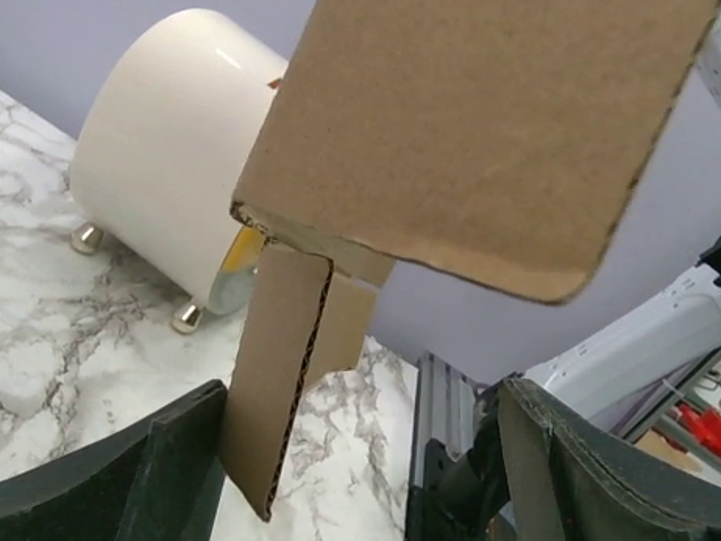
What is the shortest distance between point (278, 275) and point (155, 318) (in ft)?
1.65

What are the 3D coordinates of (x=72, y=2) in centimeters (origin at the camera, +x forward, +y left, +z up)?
(79.0, 35.2, 32.8)

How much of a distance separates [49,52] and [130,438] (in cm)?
84.9

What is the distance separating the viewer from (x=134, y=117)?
527 mm

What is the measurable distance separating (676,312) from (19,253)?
0.56 meters

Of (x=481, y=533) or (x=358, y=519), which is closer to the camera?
(x=358, y=519)

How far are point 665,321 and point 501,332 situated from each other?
383 mm

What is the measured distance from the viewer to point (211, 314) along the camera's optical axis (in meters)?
0.65

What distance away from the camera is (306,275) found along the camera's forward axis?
115 millimetres

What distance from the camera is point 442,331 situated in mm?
874

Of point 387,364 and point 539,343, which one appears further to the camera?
point 539,343

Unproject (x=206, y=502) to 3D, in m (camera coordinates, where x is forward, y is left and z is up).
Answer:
(0.126, 0.032, -0.049)

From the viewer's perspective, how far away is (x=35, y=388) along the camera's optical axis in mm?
439

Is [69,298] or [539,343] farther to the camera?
[539,343]

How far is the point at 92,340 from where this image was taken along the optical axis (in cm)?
51.4

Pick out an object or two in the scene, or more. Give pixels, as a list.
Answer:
- large panel (498, 89)

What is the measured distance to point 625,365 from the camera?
50.2 cm

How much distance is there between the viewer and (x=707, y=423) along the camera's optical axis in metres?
1.39
